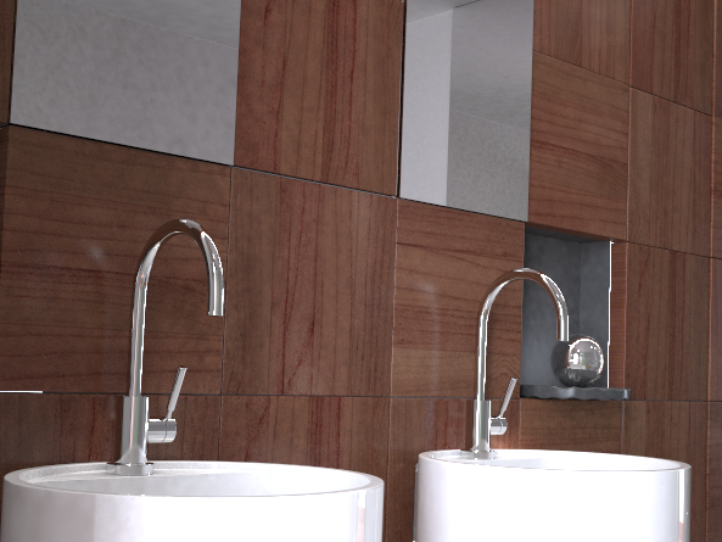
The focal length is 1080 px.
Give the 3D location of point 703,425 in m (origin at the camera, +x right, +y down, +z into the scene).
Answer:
(0.75, 0.34, 2.30)

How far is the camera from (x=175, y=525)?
3.35 feet

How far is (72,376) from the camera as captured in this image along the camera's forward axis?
1.36 m

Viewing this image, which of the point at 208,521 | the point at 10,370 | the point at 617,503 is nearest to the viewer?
the point at 208,521

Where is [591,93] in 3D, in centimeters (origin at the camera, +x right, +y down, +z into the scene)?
(45, -35, 209)

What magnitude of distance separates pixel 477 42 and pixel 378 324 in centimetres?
54

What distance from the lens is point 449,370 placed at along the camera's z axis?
1.79m

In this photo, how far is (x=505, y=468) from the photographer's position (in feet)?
4.78

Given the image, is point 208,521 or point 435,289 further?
point 435,289

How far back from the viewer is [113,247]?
140cm

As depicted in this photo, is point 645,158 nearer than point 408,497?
No

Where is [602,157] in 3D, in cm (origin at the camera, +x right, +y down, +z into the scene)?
(47, -22, 210)

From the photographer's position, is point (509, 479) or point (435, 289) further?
point (435, 289)

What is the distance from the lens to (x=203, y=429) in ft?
4.84

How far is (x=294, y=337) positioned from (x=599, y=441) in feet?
2.52

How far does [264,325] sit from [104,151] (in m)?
0.33

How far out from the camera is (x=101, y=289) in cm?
139

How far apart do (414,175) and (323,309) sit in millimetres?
288

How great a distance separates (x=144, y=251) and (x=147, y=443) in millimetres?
238

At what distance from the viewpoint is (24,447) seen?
131 centimetres

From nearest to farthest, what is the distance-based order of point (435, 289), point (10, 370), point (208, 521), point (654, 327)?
1. point (208, 521)
2. point (10, 370)
3. point (435, 289)
4. point (654, 327)

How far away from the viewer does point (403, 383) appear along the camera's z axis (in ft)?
5.65

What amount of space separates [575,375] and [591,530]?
0.57 metres
